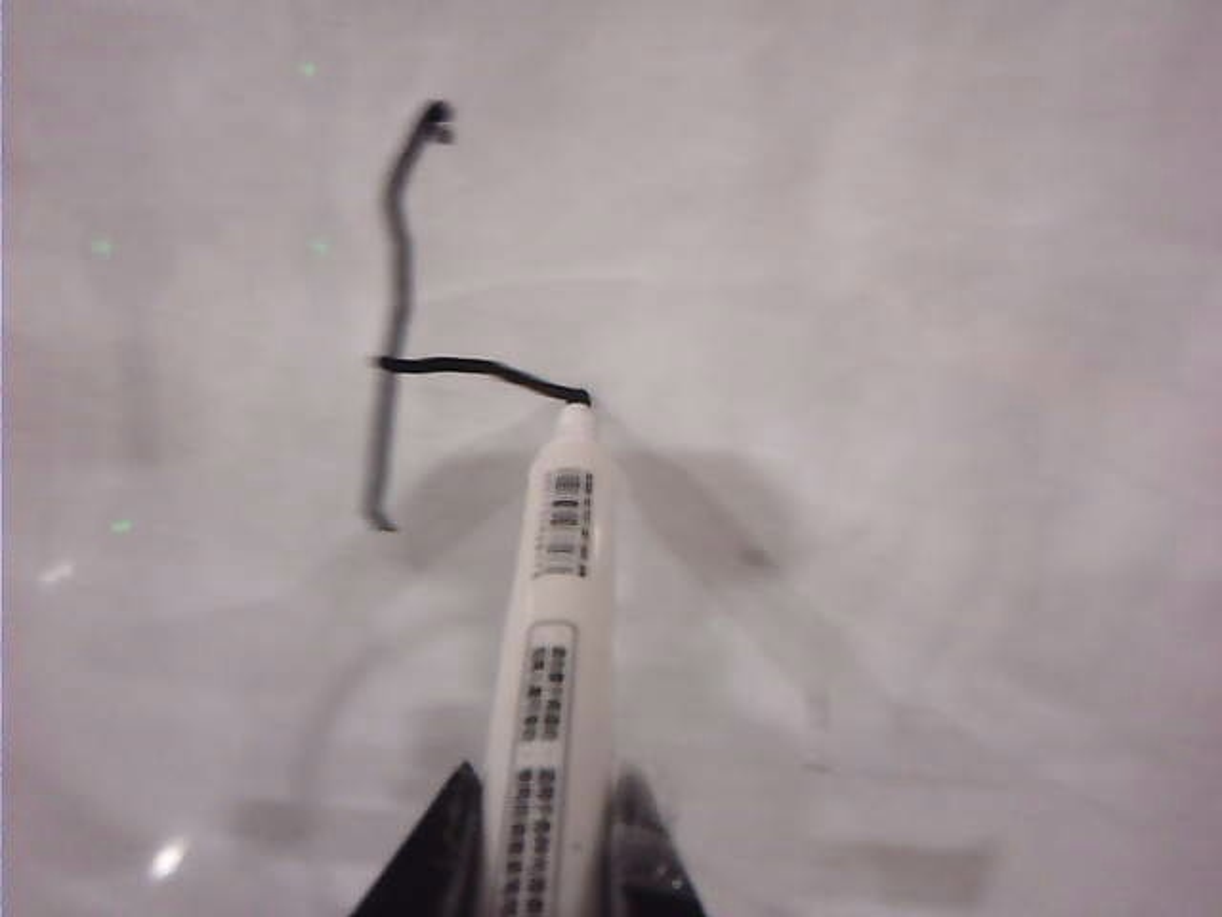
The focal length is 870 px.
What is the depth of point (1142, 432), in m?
0.16
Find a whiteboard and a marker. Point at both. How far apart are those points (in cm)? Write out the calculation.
Whiteboard: at (917, 287), depth ≈ 15.3 cm
Marker: at (550, 652), depth ≈ 10.9 cm
Difference in the image plane ≈ 8.1 cm
Depth difference = 15.3 - 10.9 = 4.4 cm
Distance = √(difference in the image plane² + depth difference²) = √(8.1² + 4.4²) = 9.2 cm
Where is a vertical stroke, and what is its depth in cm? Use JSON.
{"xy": [396, 308], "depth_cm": 16.3}
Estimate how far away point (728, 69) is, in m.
0.14
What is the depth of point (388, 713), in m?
0.20
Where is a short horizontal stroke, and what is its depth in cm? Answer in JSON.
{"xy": [480, 369], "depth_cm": 16.6}
